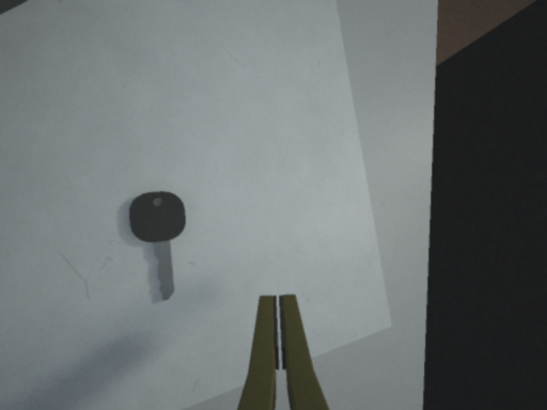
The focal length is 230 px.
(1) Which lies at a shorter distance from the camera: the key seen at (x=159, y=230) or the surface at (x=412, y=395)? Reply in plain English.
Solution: In the comparison between the key seen at (x=159, y=230) and the surface at (x=412, y=395), the closer to the camera is the key seen at (x=159, y=230).
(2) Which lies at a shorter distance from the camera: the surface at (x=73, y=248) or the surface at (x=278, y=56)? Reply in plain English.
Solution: In the comparison between the surface at (x=73, y=248) and the surface at (x=278, y=56), the closer to the camera is the surface at (x=73, y=248).
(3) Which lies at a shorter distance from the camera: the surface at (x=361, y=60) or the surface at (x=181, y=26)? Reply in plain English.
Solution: In the comparison between the surface at (x=361, y=60) and the surface at (x=181, y=26), the closer to the camera is the surface at (x=181, y=26).
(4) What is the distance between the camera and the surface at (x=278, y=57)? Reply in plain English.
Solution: In this image, the depth of the surface at (x=278, y=57) is roughly 5.0 inches.
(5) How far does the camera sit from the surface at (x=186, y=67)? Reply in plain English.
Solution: The distance between the lens and the surface at (x=186, y=67) is 4.4 inches.
